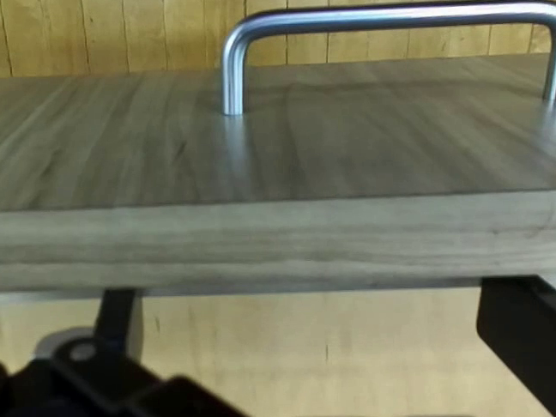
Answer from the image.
the spot at pixel column 505, row 312 vs the spot at pixel column 389, row 49 nearer: spot at pixel column 505, row 312
depth order the spot at pixel column 93, row 341 vs the spot at pixel column 119, row 275 - farther: spot at pixel column 119, row 275
measured depth of the spot at pixel column 7, row 46 (cm): 86.4
real distance the spot at pixel column 119, row 275 to the spot at pixel column 389, row 49 (cm): 85.4
the spot at pixel column 151, row 45 distance from lens (cm): 88.8
range to the spot at pixel column 463, row 54 (cm): 94.6
